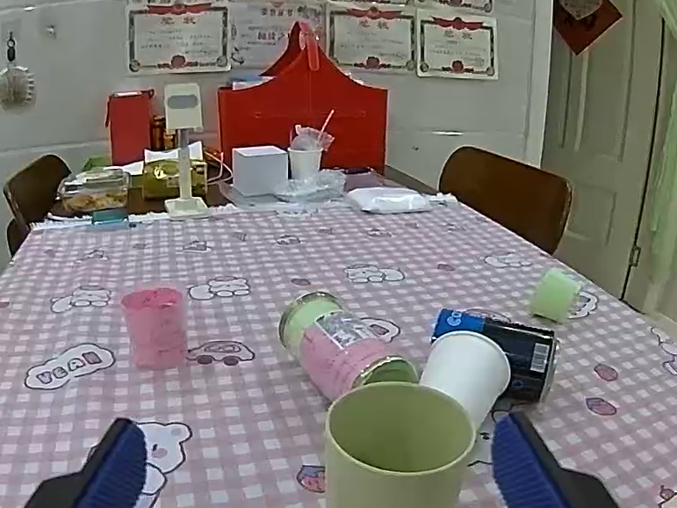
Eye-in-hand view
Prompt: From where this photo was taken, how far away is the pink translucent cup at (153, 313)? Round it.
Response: around 0.47m

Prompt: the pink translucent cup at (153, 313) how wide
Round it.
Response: around 0.06m

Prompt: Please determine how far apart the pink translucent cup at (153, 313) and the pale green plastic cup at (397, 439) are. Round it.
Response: around 0.26m

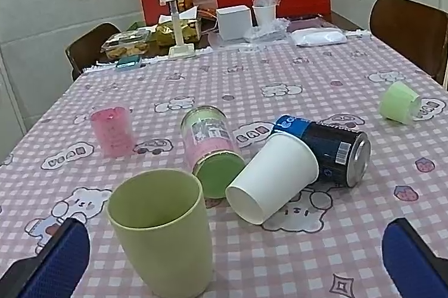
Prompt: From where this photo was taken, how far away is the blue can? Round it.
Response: around 0.39m

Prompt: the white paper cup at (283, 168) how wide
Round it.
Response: around 0.06m

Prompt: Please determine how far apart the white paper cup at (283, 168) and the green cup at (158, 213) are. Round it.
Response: around 0.14m

